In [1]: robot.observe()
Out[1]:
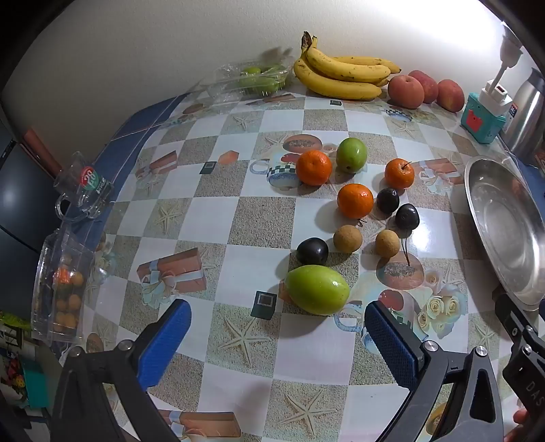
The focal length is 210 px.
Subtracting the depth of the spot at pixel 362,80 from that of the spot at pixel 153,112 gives 0.169 m.
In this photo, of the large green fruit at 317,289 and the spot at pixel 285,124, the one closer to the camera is the large green fruit at 317,289.
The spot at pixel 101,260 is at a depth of 0.241 m.
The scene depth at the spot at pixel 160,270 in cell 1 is 0.217 m.
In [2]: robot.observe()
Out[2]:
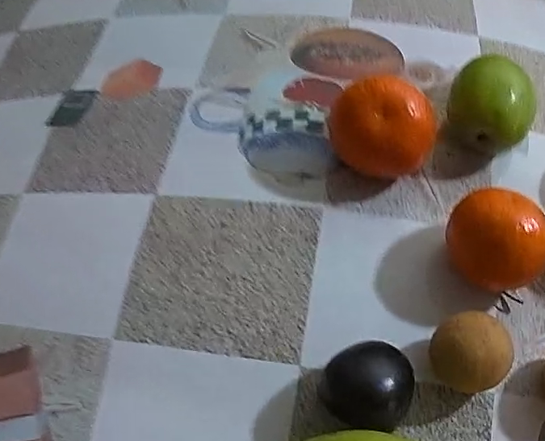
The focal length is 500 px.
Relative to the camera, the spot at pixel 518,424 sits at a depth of 0.141 m.
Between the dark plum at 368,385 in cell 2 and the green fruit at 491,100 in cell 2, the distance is 0.118 m.
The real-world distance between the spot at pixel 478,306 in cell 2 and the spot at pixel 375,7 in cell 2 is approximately 0.175 m.
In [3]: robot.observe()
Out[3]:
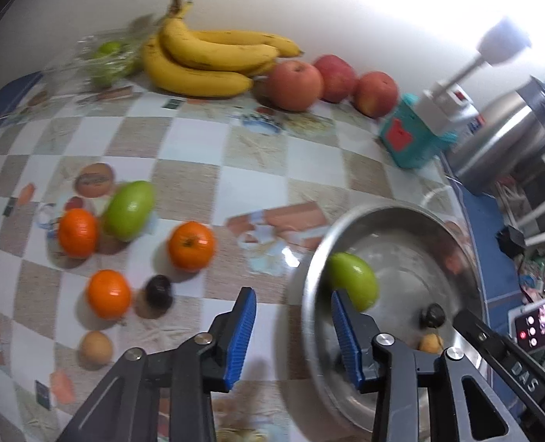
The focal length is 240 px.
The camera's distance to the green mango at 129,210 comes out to 0.157 m.
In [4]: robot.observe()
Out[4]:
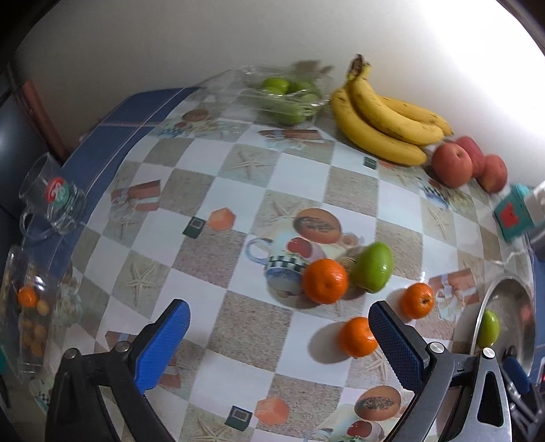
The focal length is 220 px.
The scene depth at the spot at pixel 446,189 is 0.260 m.
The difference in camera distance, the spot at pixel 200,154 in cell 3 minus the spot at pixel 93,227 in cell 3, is 0.075 m.
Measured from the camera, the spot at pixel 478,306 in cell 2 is 0.164 m away.
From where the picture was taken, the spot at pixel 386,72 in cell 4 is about 0.281 m away.
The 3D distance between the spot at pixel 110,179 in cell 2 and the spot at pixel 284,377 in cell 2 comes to 0.114 m.
